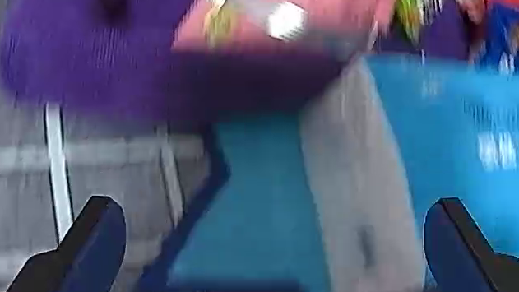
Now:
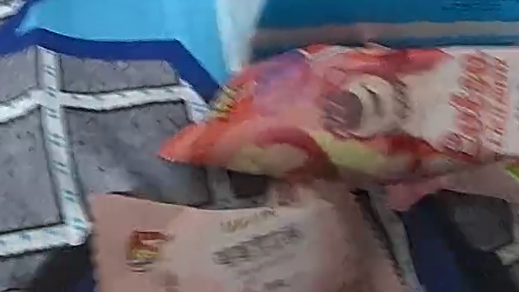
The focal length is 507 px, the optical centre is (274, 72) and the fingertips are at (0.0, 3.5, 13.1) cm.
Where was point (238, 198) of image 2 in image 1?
out of view
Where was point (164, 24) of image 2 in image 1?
[283, 263]
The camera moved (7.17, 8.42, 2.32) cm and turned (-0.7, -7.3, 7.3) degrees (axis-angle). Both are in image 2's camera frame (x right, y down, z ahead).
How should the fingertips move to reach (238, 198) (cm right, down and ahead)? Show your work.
Same point in image 1: out of view, so can't triangulate
Depth ~ 13.0 cm
Right of the camera = (x - centre x) * depth / focal length = (238 - 274) * 13.0 / 507 = -0.9 cm
Down from the camera = (y - centre y) * depth / focal length = (198 - 72) * 13.0 / 507 = 3.2 cm
Offset = (right, down, depth) - fingertips = (-0.9, 3.2, 13.0) - (0.0, 3.5, 13.1) = (-0.9, -0.3, -0.1) cm
Between the fingers? yes
